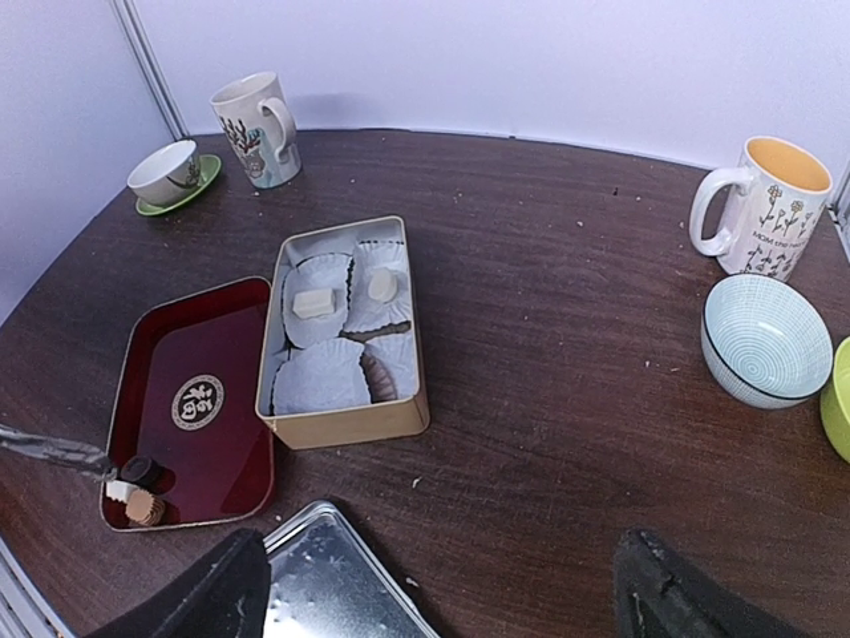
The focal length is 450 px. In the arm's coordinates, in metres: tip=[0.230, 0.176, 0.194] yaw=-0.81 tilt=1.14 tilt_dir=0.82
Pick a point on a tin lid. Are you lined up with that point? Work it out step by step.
Tin lid: at (332, 588)
Spot straight below the gripper: (480, 611)
Offset right in the picture ~ -0.092 m
Offset up in the picture ~ 0.015 m
Picture right, in the arm's axes = (cos(yaw), sin(yaw)) = (cos(-0.81), sin(-0.81)) = (0.689, -0.724)
Picture up, in the arm's axes = (-sin(yaw), cos(yaw)) = (0.724, 0.689)
Move = offset right * picture right + offset up * picture up = -0.092 * (0.689, -0.724) + 0.015 * (0.724, 0.689) = (-0.053, 0.077) m
Goal = tip + move = (0.230, 0.176) + (-0.053, 0.077) = (0.177, 0.253) m
Distance to move = sqrt((-0.053)**2 + 0.077**2) = 0.093 m
Lined up (within 0.02 m)? 0.093 >= 0.02, so no
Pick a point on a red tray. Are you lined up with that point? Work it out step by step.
Red tray: at (183, 412)
Spot straight below the gripper: (480, 611)
Offset right in the picture ~ -0.246 m
Offset up in the picture ~ 0.149 m
Picture right, in the arm's axes = (cos(yaw), sin(yaw)) = (cos(-0.81), sin(-0.81)) = (0.689, -0.724)
Picture up, in the arm's axes = (-sin(yaw), cos(yaw)) = (0.724, 0.689)
Move = offset right * picture right + offset up * picture up = -0.246 * (0.689, -0.724) + 0.149 * (0.724, 0.689) = (-0.062, 0.281) m
Goal = tip + move = (0.230, 0.176) + (-0.062, 0.281) = (0.168, 0.457) m
Distance to move = sqrt((-0.062)**2 + 0.281**2) = 0.288 m
Lined up (within 0.02 m)? 0.288 >= 0.02, so no
